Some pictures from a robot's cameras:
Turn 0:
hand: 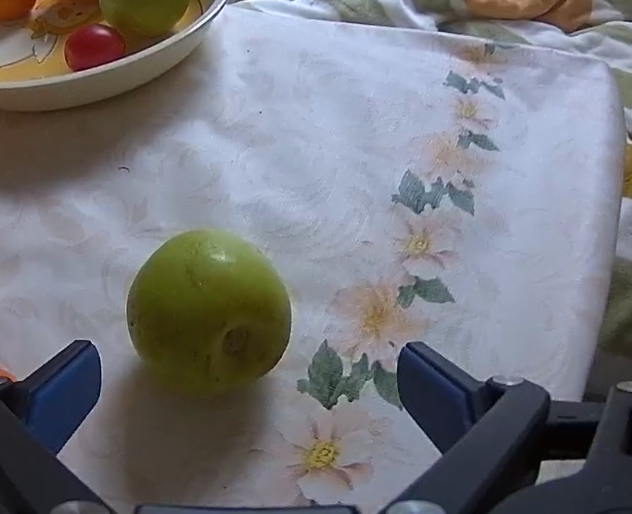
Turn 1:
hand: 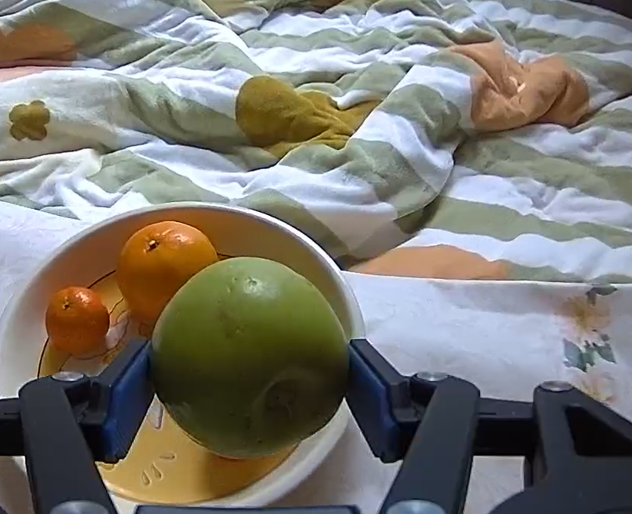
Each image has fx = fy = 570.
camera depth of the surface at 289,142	68 cm
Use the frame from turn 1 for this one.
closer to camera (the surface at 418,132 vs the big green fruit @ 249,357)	the big green fruit @ 249,357
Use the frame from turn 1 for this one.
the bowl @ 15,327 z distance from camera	28 cm
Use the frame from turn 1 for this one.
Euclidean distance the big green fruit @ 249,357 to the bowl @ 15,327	22 cm
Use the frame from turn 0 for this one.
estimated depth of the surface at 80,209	23 cm
